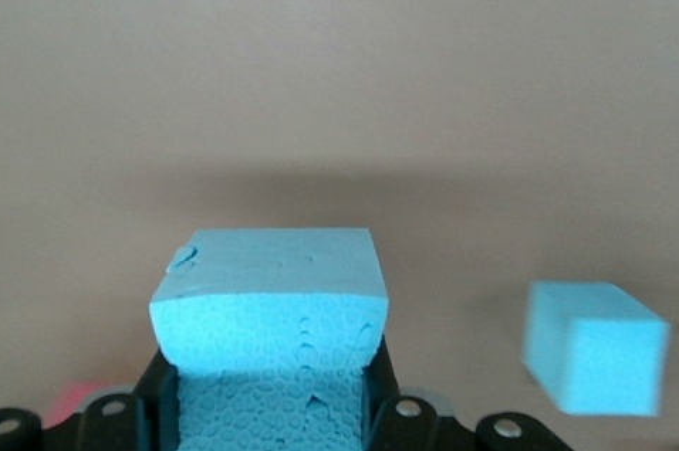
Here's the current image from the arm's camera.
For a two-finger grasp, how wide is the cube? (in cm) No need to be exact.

Probably around 9 centimeters.

